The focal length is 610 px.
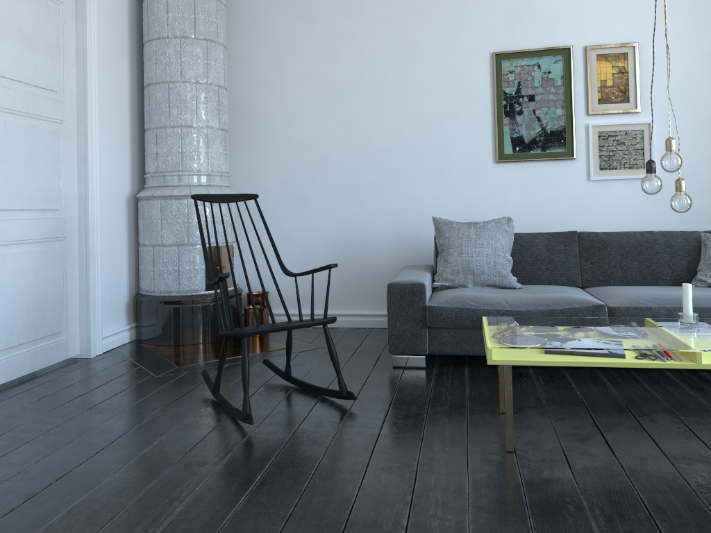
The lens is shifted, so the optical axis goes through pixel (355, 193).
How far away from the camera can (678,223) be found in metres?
4.26

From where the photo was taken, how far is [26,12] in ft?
11.4

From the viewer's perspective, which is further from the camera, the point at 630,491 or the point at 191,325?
the point at 191,325

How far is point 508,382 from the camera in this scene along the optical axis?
2.24 meters

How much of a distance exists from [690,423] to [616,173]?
86.4 inches

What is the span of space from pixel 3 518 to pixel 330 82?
352cm

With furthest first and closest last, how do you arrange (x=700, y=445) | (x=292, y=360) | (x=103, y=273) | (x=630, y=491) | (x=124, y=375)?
(x=103, y=273)
(x=292, y=360)
(x=124, y=375)
(x=700, y=445)
(x=630, y=491)

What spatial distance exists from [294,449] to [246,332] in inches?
21.0

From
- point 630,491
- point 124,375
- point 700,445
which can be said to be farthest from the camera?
point 124,375

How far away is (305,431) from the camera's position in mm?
2498

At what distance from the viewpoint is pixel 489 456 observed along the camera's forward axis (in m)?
2.20

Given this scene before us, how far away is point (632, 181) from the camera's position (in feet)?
14.2

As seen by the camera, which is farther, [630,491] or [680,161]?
[680,161]

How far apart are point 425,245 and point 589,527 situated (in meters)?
2.92

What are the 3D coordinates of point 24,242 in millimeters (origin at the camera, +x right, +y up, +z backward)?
(-1850, -274, -3418)

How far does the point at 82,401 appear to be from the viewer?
9.73 feet

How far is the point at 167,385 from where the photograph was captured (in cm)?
321

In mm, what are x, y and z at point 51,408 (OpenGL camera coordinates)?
(-1431, -1010, -2873)

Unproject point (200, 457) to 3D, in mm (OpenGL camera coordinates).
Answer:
(-574, -974, -2260)

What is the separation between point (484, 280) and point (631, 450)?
64.0 inches

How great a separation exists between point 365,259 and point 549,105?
1764mm

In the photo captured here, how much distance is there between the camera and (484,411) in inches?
105
